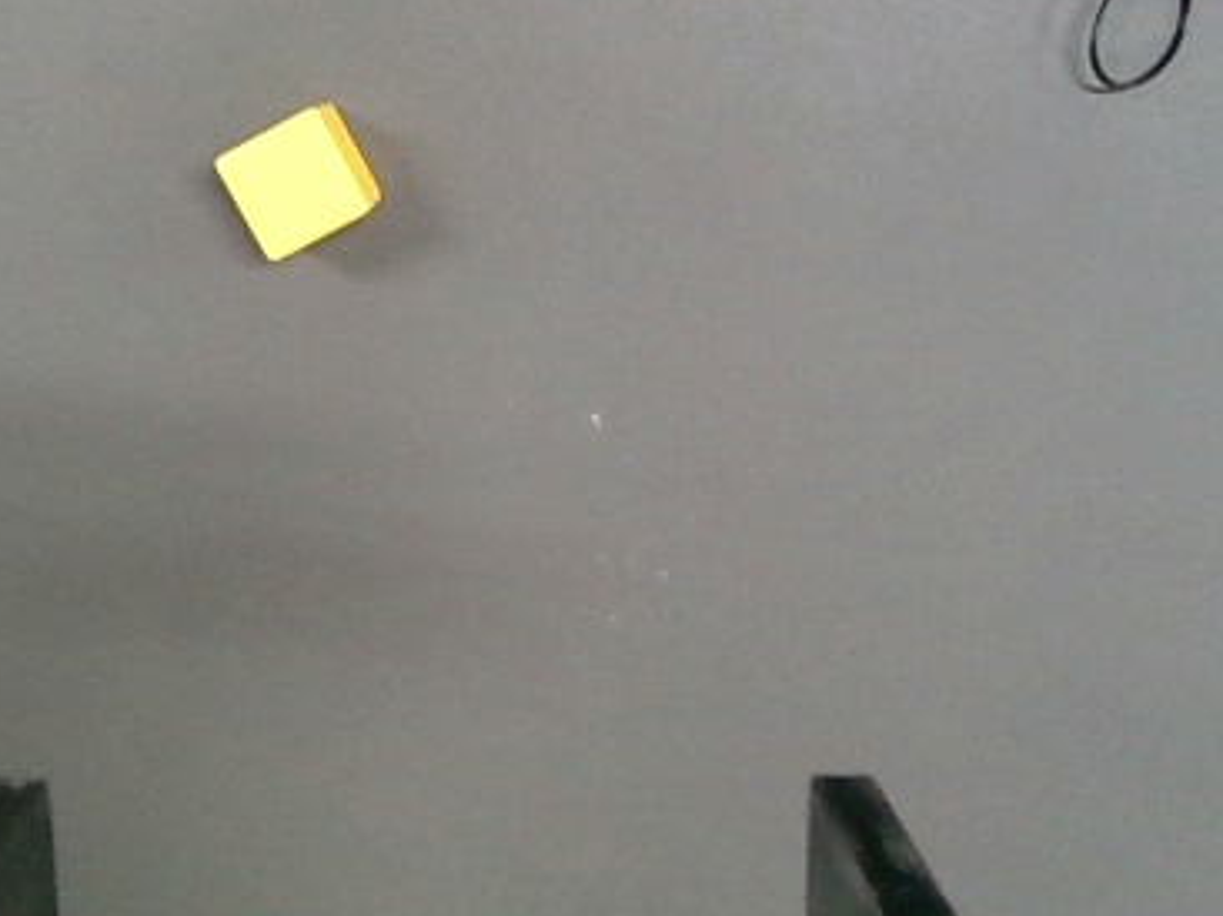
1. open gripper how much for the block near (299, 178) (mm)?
55 millimeters
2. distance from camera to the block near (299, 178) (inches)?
21.5 inches
